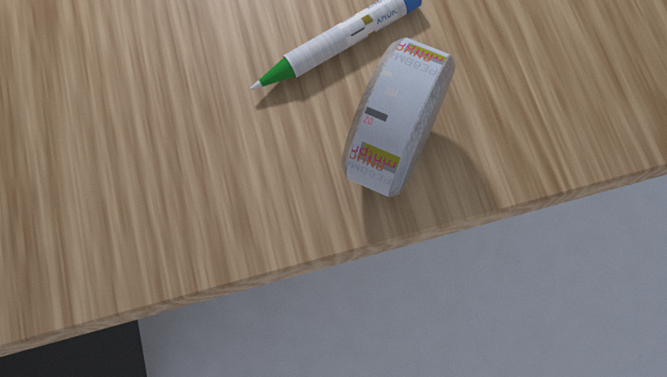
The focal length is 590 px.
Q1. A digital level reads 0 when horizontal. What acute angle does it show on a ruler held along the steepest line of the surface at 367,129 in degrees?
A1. 39 degrees

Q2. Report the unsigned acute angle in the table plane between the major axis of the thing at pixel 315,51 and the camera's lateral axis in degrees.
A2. 32 degrees

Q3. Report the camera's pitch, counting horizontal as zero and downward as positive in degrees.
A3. 73 degrees

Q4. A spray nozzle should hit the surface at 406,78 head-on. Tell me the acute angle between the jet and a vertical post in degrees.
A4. 3 degrees

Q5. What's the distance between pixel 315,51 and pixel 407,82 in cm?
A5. 10 centimeters

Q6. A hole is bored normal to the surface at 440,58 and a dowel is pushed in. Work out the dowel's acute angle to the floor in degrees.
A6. 52 degrees

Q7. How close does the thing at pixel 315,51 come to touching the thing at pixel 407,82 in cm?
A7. 4 centimeters

